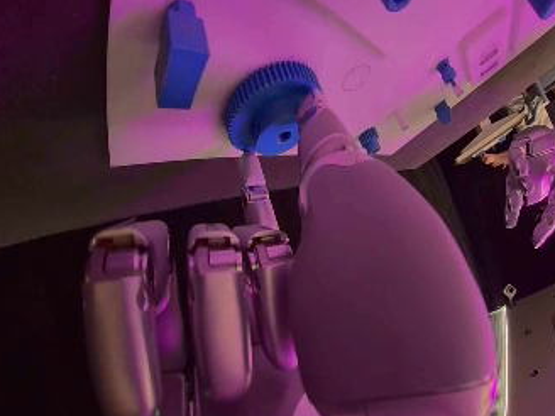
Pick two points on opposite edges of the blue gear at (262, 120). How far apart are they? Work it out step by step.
Real size ≈ 5.2 cm
Opposite edges: (249, 153), (286, 61)
Size in pixels = √((286 - 249)² + (153 - 61)²) = 99 px
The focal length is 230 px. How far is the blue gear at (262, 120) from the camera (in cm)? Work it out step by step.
Depth = focal length × real size / size in pixels = 230 × 5.2 / 99 = 12.1 cm
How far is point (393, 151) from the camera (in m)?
0.377
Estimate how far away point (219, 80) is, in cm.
10.0
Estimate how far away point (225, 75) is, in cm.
9.9
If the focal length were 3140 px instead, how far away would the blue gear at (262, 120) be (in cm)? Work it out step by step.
Depth = focal length × real size / size in pixels = 3140 × 5.2 / 99 = 164.9 cm
